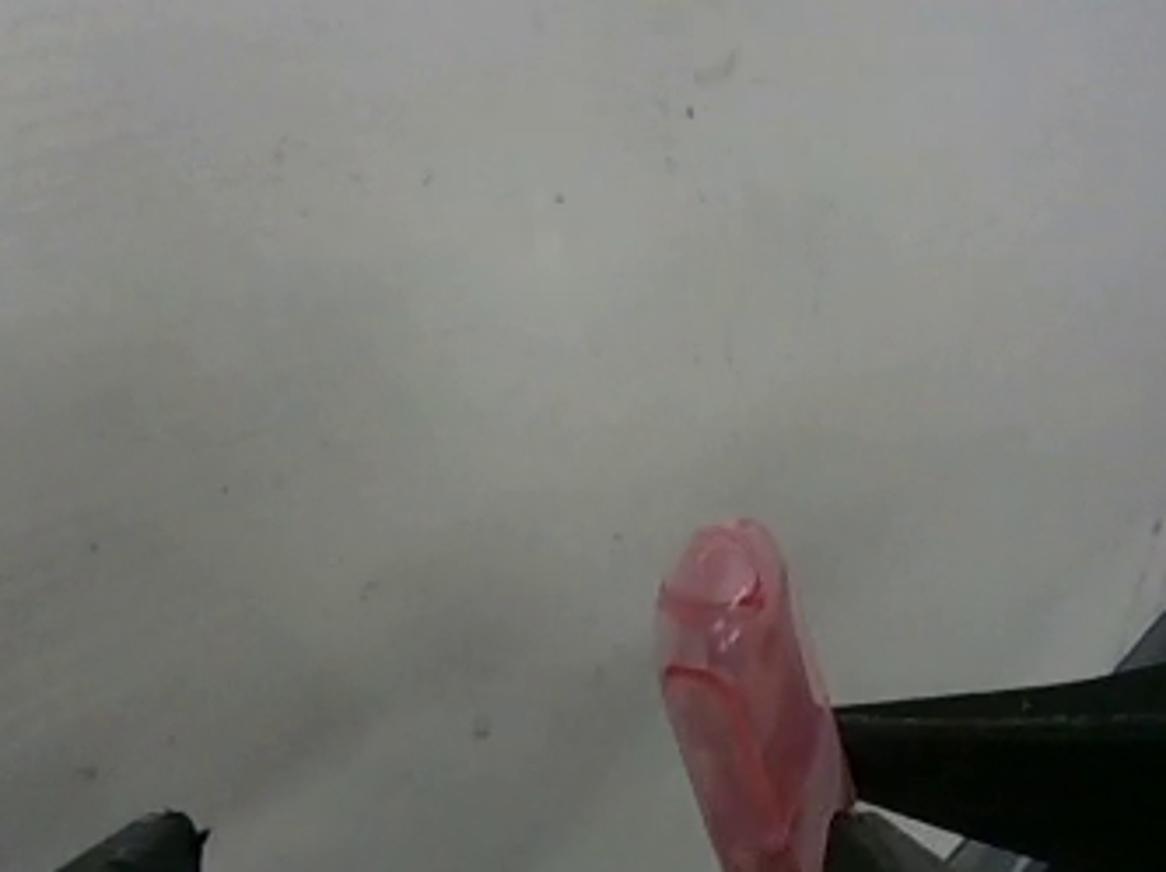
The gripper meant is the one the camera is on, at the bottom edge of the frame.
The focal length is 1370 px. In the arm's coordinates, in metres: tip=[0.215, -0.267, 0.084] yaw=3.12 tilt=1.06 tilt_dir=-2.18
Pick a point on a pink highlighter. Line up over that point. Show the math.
Pink highlighter: at (747, 709)
Spot straight below the gripper: (164, 755)
Offset right in the picture ≈ 0.010 m
Offset up in the picture ≈ 0.014 m
Picture right, in the arm's axes = (cos(yaw), sin(yaw)) = (cos(3.12), sin(3.12)) = (-1.000, 0.022)
Picture up, in the arm's axes = (-sin(yaw), cos(yaw)) = (-0.022, -1.000)
Move = offset right × picture right + offset up × picture up = 0.010 × (-1.000, 0.022) + 0.014 × (-0.022, -1.000) = (-0.010, -0.014) m
New position = tip + move = (0.215, -0.267) + (-0.010, -0.014) = (0.205, -0.281) m
Length of the move = √((-0.010)² + (-0.014)²) = 0.017 m
Lined up already (within 0.02 m)? 0.017 < 0.02, so yes
